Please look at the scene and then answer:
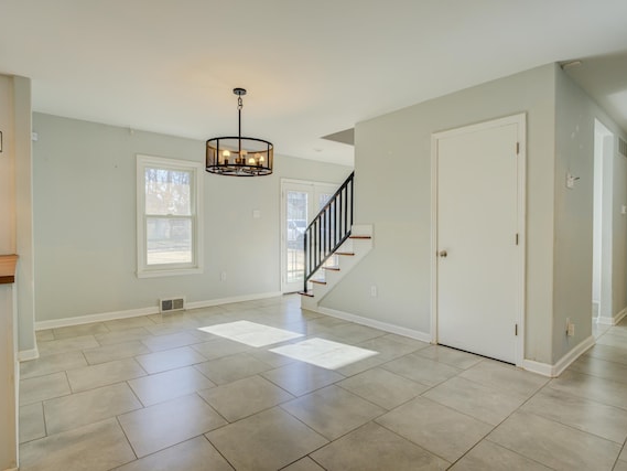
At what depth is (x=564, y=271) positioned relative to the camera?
128 inches

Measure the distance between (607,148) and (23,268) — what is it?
22.2ft

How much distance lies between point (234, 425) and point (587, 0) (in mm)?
3375

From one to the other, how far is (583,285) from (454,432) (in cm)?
245

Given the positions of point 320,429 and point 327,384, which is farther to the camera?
point 327,384

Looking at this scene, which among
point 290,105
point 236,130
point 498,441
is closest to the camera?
point 498,441

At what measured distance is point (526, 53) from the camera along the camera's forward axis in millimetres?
2865

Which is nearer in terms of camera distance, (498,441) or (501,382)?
(498,441)

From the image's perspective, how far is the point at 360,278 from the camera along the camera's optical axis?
4.70m

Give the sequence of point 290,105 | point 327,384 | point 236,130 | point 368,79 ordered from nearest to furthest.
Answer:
point 327,384, point 368,79, point 290,105, point 236,130

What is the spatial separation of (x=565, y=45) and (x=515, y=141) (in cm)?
77

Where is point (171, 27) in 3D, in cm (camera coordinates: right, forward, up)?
(-98, 246, 144)

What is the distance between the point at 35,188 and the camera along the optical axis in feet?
14.0

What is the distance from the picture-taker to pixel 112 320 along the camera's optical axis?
15.6 ft

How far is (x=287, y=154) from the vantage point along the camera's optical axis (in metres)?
6.64

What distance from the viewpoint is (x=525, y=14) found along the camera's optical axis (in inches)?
92.6

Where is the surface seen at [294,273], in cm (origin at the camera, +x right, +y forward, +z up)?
(-37, 696, -72)

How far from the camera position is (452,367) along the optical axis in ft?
10.5

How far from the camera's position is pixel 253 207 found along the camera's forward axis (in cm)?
624

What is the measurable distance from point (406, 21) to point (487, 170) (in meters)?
1.64

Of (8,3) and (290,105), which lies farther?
(290,105)

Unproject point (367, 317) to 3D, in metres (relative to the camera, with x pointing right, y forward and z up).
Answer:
(0.69, 4.61, -1.04)

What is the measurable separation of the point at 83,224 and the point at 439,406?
4.56 m
